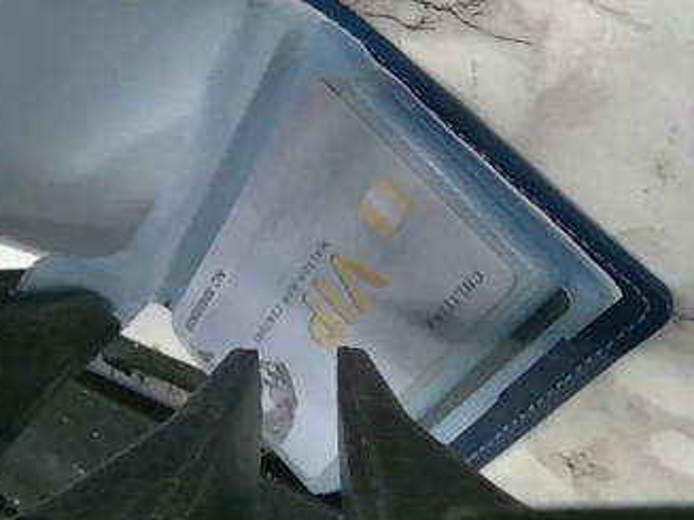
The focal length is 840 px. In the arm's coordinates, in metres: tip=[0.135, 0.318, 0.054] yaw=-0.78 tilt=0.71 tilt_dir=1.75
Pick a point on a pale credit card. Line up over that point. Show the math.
Pale credit card: at (336, 253)
Going straight down, the gripper lands at: (378, 304)
Gap right in the image: about -0.011 m
Gap up in the image: about 0.008 m
Image right, in the arm's axes = (cos(yaw), sin(yaw)) = (cos(-0.78), sin(-0.78)) = (0.711, -0.703)
Image up, in the arm's axes = (-sin(yaw), cos(yaw)) = (0.703, 0.711)
Move = gap right * image right + gap up * image up = -0.011 * (0.711, -0.703) + 0.008 * (0.703, 0.711) = (-0.002, 0.013) m
New position = tip + move = (0.135, 0.318) + (-0.002, 0.013) = (0.133, 0.331) m
Distance to move = sqrt((-0.002)^2 + 0.013^2) = 0.013 m
Lined up already (within 0.02 m)? 0.013 < 0.02, so yes
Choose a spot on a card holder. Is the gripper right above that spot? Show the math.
Card holder: at (185, 126)
Going straight down, the gripper lands at: (378, 304)
Gap right in the image: about -0.049 m
Gap up in the image: about 0.028 m
Image right, in the arm's axes = (cos(yaw), sin(yaw)) = (cos(-0.78), sin(-0.78)) = (0.711, -0.703)
Image up, in the arm's axes = (-sin(yaw), cos(yaw)) = (0.703, 0.711)
Move = gap right * image right + gap up * image up = -0.049 * (0.711, -0.703) + 0.028 * (0.703, 0.711) = (-0.015, 0.054) m
New position = tip + move = (0.135, 0.318) + (-0.015, 0.054) = (0.120, 0.372) m
Distance to move = sqrt((-0.015)^2 + 0.054^2) = 0.056 m
Lined up (within 0.02 m)? 0.056 >= 0.02, so no
